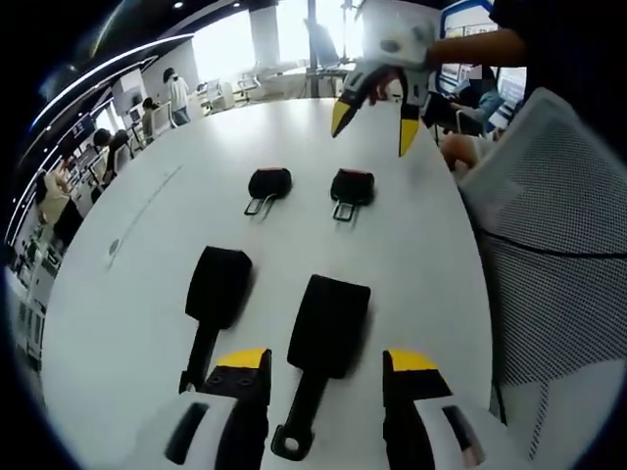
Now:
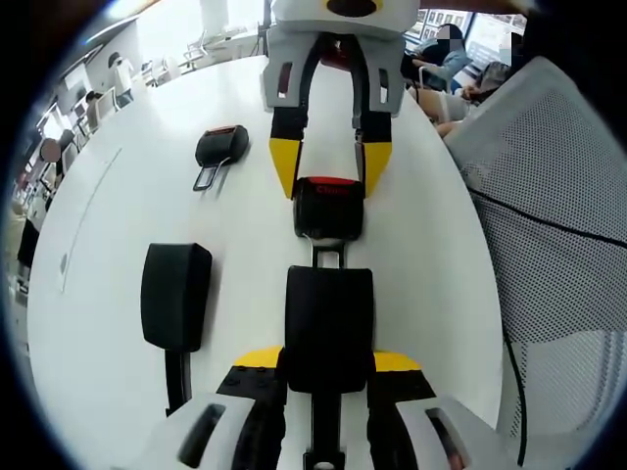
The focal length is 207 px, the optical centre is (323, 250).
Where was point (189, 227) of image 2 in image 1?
[237, 240]
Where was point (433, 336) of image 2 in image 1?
[419, 352]
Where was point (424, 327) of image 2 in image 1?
[412, 343]
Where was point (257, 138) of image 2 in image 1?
[298, 180]
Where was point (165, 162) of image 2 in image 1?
[221, 186]
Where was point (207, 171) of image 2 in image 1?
[256, 201]
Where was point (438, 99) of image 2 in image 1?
[472, 144]
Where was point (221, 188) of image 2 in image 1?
[266, 216]
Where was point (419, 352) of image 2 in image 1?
hidden
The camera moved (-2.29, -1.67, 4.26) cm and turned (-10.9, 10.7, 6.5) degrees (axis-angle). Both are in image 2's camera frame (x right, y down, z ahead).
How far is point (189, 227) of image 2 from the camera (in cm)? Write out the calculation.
Match in image 1: (237, 240)
Lens distortion: too large to triangulate
Estimated depth ≈ 14.9 cm
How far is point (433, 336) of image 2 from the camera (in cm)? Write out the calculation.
Match in image 1: (419, 352)
Lens distortion: too large to triangulate
Estimated depth ≈ 12.9 cm
